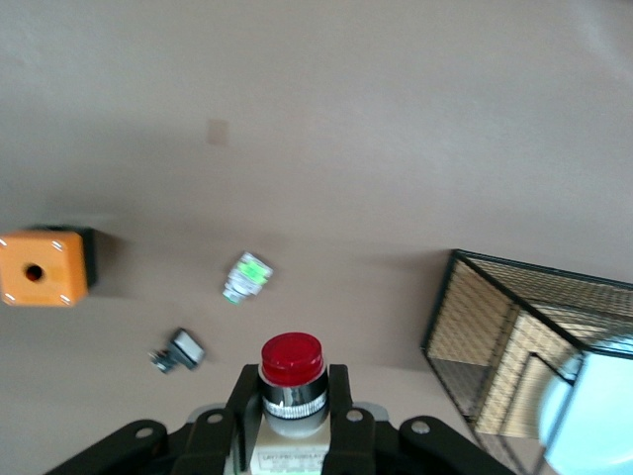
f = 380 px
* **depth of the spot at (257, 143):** 45.8 centimetres.
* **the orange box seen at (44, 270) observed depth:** 42.7 centimetres.
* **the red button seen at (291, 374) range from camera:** 13.6 centimetres.
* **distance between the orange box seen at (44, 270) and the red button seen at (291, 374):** 41.8 centimetres.
